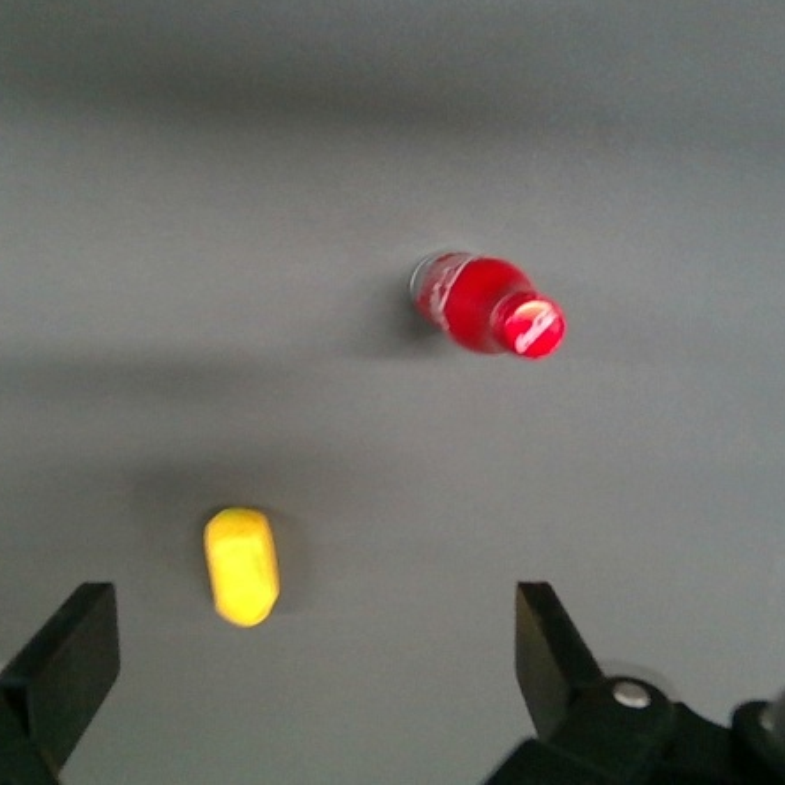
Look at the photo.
**Question:** Not the length, the width: how wide is the red cap seen at [529, 326]?
(1) 1.1 inches
(2) 3.2 inches
(3) 0.7 inches
(4) 1.9 inches
**Answer:** 1

